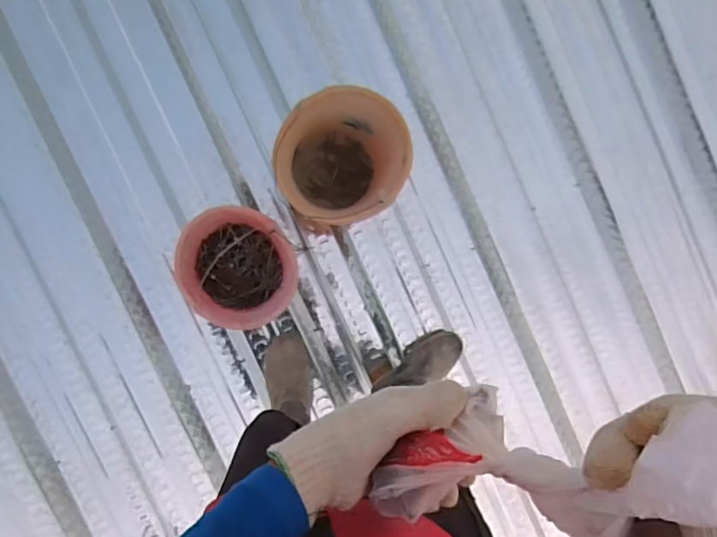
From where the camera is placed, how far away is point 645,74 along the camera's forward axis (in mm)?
1406

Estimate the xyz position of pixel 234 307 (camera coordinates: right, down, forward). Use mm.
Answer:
(-272, 85, 1151)

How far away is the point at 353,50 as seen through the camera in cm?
130.7

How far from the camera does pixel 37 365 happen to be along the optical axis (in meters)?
1.203

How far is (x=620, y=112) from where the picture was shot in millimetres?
1384

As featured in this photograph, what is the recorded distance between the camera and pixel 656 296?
4.652 feet

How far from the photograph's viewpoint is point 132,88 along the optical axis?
1183mm

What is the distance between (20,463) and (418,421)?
115.4 centimetres

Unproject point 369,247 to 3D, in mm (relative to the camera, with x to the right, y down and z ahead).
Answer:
(26, -51, 1279)

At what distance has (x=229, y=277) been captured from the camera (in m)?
1.136

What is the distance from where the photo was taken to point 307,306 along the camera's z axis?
4.288ft

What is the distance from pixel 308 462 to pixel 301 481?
0.048 feet

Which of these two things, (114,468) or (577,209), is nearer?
(114,468)

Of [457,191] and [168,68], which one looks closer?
[168,68]

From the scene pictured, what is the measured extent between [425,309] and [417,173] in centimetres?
34.6

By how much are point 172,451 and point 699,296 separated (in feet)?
4.699

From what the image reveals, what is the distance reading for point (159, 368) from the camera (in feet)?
4.120

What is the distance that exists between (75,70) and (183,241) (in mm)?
510

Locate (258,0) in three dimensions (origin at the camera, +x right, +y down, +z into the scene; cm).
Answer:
(-23.2, -62.4, 122.9)

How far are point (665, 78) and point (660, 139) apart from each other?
0.161 metres
